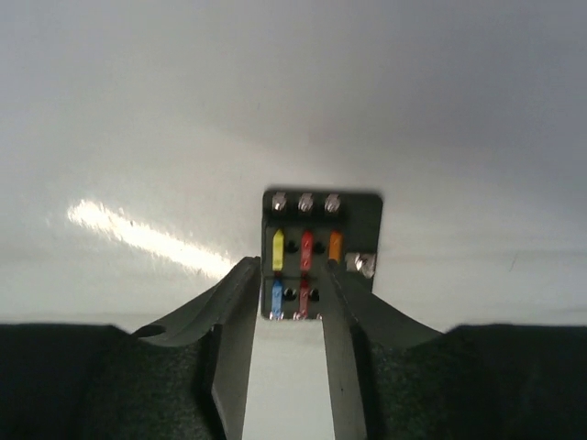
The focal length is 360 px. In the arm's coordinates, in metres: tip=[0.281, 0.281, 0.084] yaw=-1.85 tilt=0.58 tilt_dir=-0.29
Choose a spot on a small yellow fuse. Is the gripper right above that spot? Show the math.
Small yellow fuse: pixel (278, 238)
Spot straight below the gripper: (286, 222)
Error right in the picture ≈ -0.004 m
Error up in the picture ≈ -0.007 m
Picture right, in the arm's axes = (cos(yaw), sin(yaw)) = (cos(-1.85), sin(-1.85)) = (-0.276, -0.961)
Picture up, in the arm's axes = (-sin(yaw), cos(yaw)) = (0.961, -0.276)
Move = error right × picture right + error up × picture up = -0.004 × (-0.276, -0.961) + (-0.007) × (0.961, -0.276) = (-0.006, 0.006) m
Target = tip + move = (0.281, 0.281) + (-0.006, 0.006) = (0.275, 0.287) m
Length of the move = √((-0.006)² + 0.006²) = 0.008 m
Lined up (within 0.02 m)? 0.008 < 0.02, so yes
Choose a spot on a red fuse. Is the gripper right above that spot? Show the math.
Red fuse: pixel (306, 238)
Spot straight below the gripper: (286, 222)
Error right in the picture ≈ 0.012 m
Error up in the picture ≈ -0.009 m
Picture right, in the arm's axes = (cos(yaw), sin(yaw)) = (cos(-1.85), sin(-1.85)) = (-0.276, -0.961)
Picture up, in the arm's axes = (-sin(yaw), cos(yaw)) = (0.961, -0.276)
Move = error right × picture right + error up × picture up = 0.012 × (-0.276, -0.961) + (-0.009) × (0.961, -0.276) = (-0.012, -0.009) m
Target = tip + move = (0.281, 0.281) + (-0.012, -0.009) = (0.269, 0.272) m
Length of the move = √((-0.012)² + (-0.009)²) = 0.015 m
Lined up (within 0.02 m)? 0.015 < 0.02, so yes
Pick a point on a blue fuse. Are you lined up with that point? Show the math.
Blue fuse: pixel (278, 288)
Spot straight below the gripper: (286, 222)
Error right in the picture ≈ -0.005 m
Error up in the picture ≈ -0.039 m
Picture right, in the arm's axes = (cos(yaw), sin(yaw)) = (cos(-1.85), sin(-1.85)) = (-0.276, -0.961)
Picture up, in the arm's axes = (-sin(yaw), cos(yaw)) = (0.961, -0.276)
Move = error right × picture right + error up × picture up = -0.005 × (-0.276, -0.961) + (-0.039) × (0.961, -0.276) = (-0.036, 0.016) m
Target = tip + move = (0.281, 0.281) + (-0.036, 0.016) = (0.245, 0.297) m
Length of the move = √((-0.036)² + 0.016²) = 0.039 m
Lined up (within 0.02 m)? 0.039 ≥ 0.02, so no
